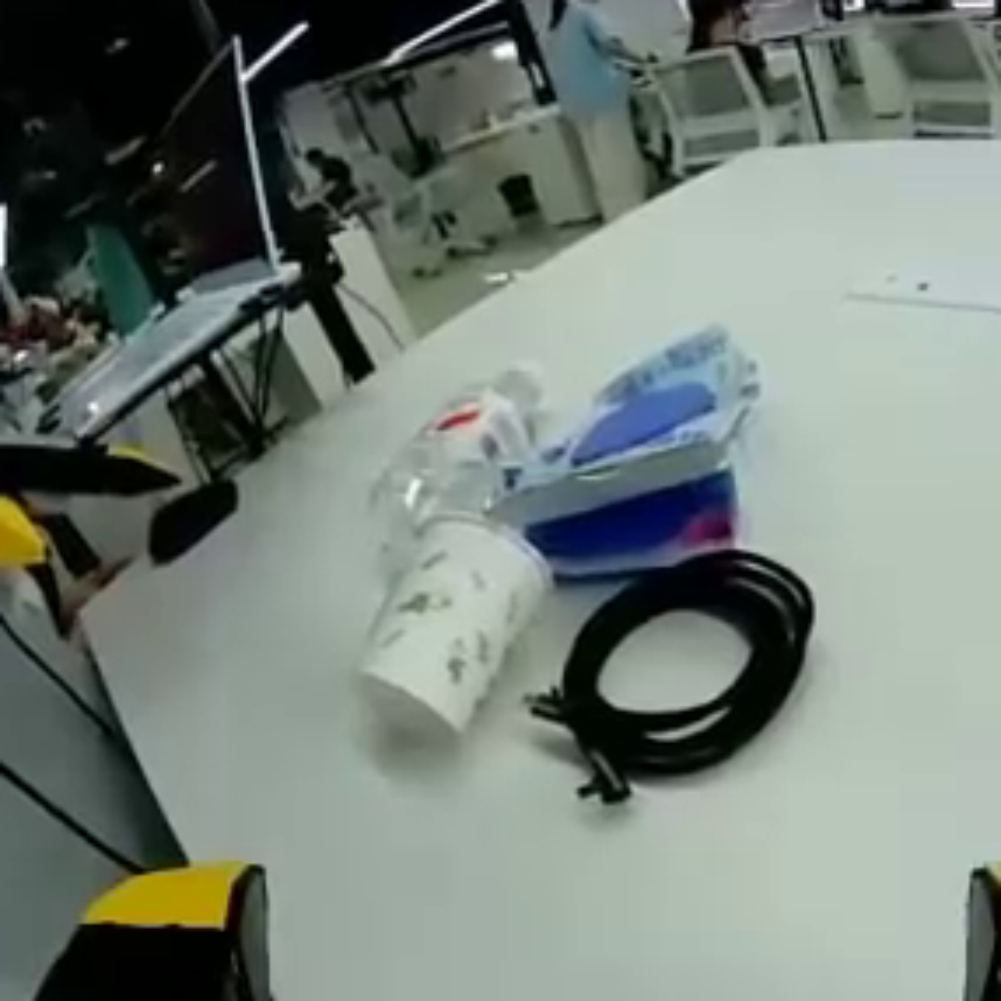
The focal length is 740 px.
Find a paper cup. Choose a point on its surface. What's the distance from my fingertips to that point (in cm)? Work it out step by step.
Where the fingertips would meet: at (664, 847), depth: about 12.8 cm
Paper cup: at (474, 582), depth: about 29.9 cm
Ahead = object depth - fingertip depth = 29.9 - 12.8 = 17.1 cm
Right of the fingertips: about -6.4 cm
Down from the fingertips: about -4.0 cm
Straight-line distance = sqrt(ahead^2 + right^2 + down^2) = sqrt(17.1^2 + (-6.4)^2 + (-4.0)^2) = 18.7 cm
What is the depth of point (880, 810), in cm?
22.1
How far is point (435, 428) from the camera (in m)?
0.432
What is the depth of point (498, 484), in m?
0.421
